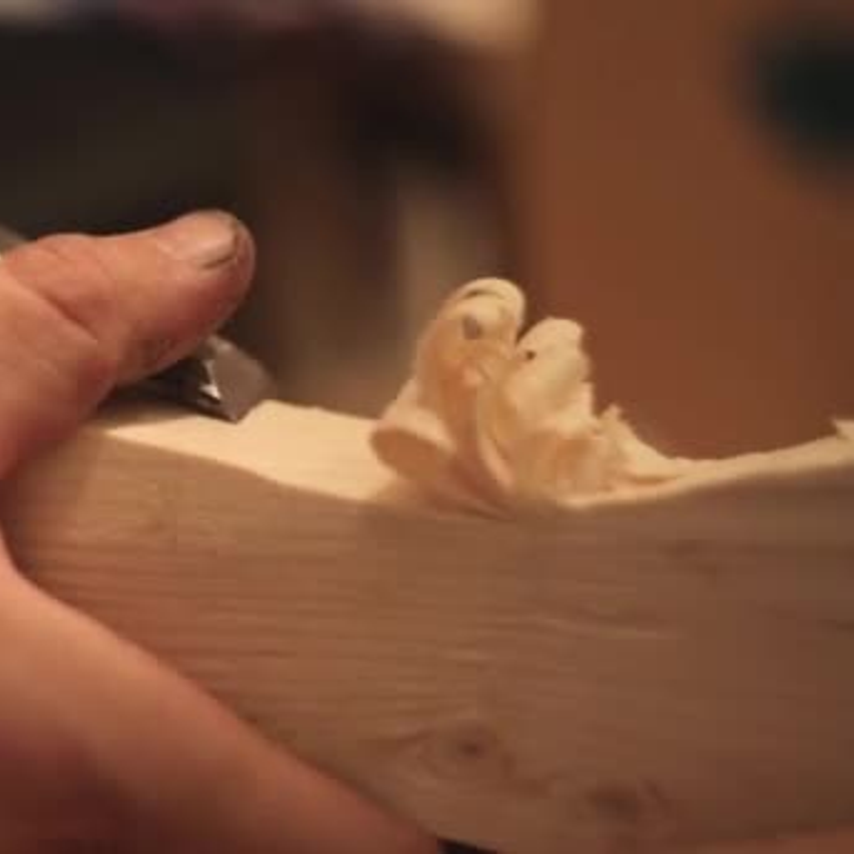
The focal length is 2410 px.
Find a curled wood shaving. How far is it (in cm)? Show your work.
Location: (508, 413)
Edge pixels: (415, 370), (672, 478)
Size in pixels = √((672 − 415)² + (478 − 370)²) = 279 px
Actual size ≈ 4.6 cm
Distance = focal length × actual size / size in pixels = 2410 × 4.6 / 279 = 39.7 cm
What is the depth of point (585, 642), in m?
0.40
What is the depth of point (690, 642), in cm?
39.9
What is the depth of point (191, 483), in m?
0.41
